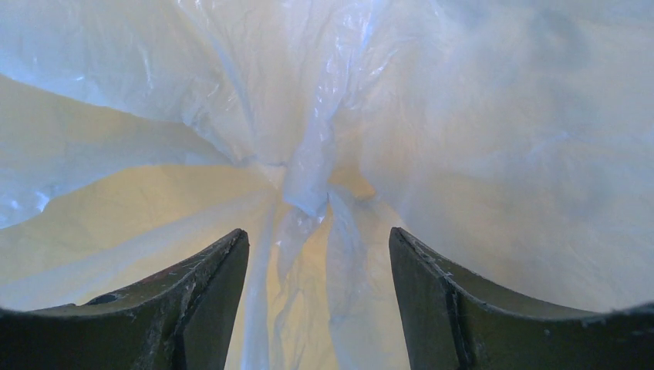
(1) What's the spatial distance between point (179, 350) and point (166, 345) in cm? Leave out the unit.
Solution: 0.7
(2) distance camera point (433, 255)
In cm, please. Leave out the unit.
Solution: 10.9
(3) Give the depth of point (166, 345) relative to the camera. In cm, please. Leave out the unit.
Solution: 7.2
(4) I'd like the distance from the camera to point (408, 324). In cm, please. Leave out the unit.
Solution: 12.0
